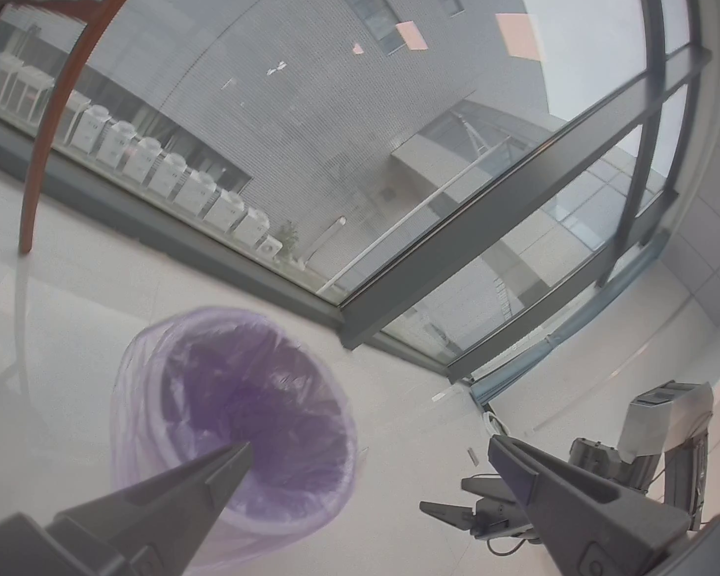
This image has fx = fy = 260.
Please report the distance between the lens and point (x=531, y=378). In cm, please.
258.1
Checking: how far is point (x=446, y=462) from my camera right now (cm)?
97.5
How far away does point (x=545, y=134) sit from the point where this was shot (cm)?
75.8
depth of point (x=421, y=108)
In cm, please.
60.5
